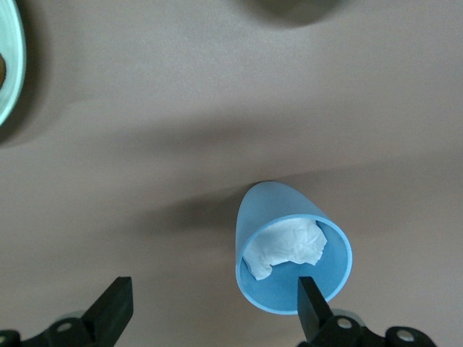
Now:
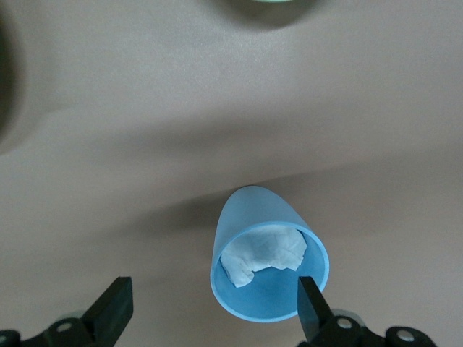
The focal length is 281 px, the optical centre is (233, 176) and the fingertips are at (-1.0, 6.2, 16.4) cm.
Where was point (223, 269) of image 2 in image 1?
[245, 262]
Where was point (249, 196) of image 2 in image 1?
[267, 191]
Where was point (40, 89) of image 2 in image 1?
[65, 79]
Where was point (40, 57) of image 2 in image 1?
[66, 47]
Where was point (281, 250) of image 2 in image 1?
[299, 245]
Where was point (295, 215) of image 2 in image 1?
[316, 208]
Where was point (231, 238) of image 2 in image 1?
[253, 233]
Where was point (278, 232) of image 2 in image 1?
[298, 227]
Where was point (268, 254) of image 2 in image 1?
[286, 249]
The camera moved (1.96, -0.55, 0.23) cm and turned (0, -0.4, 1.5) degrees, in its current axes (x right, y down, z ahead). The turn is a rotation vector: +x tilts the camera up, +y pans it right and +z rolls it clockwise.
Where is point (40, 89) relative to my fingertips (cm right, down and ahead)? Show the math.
Same point in image 1: (65, 79)
Lens distortion: small
Corrected for the turn = (65, 79) rotated by (0, 0.4, -1.5) degrees = (65, 84)
Parallax in x = 65 - 40 = 25 px
Pixels from centre = 65 - 233 = -168 px
Depth = (focal length × move right - pixels from centre × move ahead) / parallax = (281 × 1.96 - (-168) × 0.23) / 25 = (550.76 - (-38.64)) / 25 = 589.4 / 25 = 23.6 cm
Right of the camera ≈ -16.5 cm
Down from the camera ≈ -7.4 cm
Offset = (right, down, depth) - fingertips = (-16.5, -7.4, 23.6) - (-1.0, 6.2, 16.4) = (-15.5, -13.6, 7.2) cm
Between the fingers? no
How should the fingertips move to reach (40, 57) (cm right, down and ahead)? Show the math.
Same point in image 1: (66, 47)
Lens distortion: small
Corrected for the turn = (66, 47) rotated by (0, 0.4, -1.5) degrees = (65, 52)
Parallax in x = 65 - 40 = 25 px
Pixels from centre = 65 - 233 = -168 px
Depth = (focal length × move right - pixels from centre × move ahead) / parallax = (281 × 1.96 - (-168) × 0.23) / 25 = (550.76 - (-38.64)) / 25 = 589.4 / 25 = 23.6 cm
Right of the camera ≈ -16.4 cm
Down from the camera ≈ -10.1 cm
Offset = (right, down, depth) - fingertips = (-16.4, -10.1, 23.6) - (-1.0, 6.2, 16.4) = (-15.4, -16.3, 7.2) cm
Between the fingers? no
